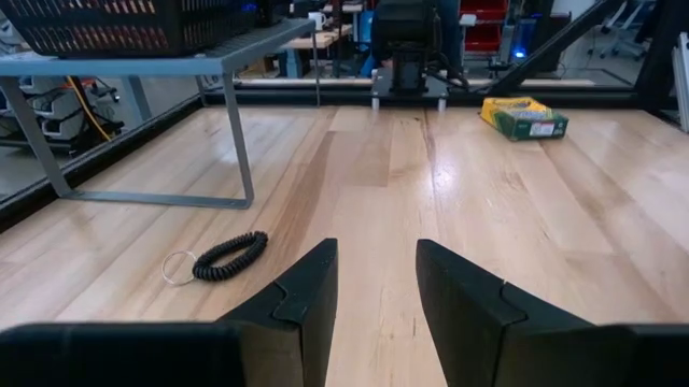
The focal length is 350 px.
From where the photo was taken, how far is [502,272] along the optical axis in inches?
9.88

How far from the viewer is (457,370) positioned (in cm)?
7.7

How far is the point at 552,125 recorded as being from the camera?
1.436 ft

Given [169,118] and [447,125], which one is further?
[169,118]

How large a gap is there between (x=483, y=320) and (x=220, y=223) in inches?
11.33

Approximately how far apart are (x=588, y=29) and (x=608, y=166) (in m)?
0.236

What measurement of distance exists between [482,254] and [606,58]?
14.282ft

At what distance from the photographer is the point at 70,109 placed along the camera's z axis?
230.5 centimetres

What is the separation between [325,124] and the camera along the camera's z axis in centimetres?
52.1

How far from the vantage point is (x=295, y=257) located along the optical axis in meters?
0.273

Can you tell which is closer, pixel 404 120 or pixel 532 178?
pixel 532 178

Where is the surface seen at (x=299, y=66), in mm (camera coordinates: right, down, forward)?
(-293, -804, 2141)

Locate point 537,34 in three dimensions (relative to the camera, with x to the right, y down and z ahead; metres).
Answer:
(1.759, -1.496, 3.191)

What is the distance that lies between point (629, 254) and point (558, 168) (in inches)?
5.57

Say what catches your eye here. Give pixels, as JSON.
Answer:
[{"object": "thin clear ring", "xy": [177, 267]}]

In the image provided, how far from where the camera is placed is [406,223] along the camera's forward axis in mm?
305

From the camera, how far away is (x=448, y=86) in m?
0.580
